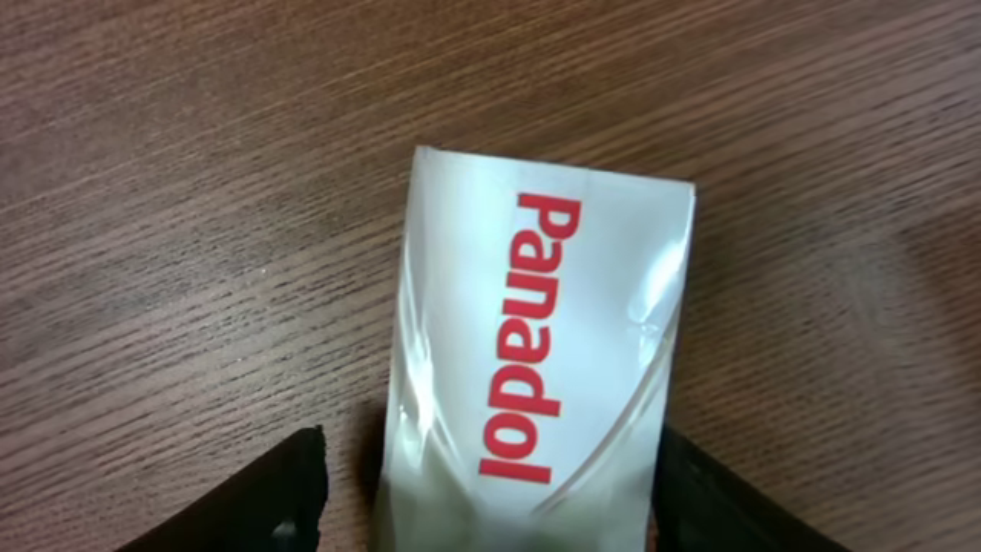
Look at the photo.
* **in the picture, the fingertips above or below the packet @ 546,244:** below
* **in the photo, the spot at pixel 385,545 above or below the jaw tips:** below
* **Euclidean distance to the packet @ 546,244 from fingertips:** 4.3 cm
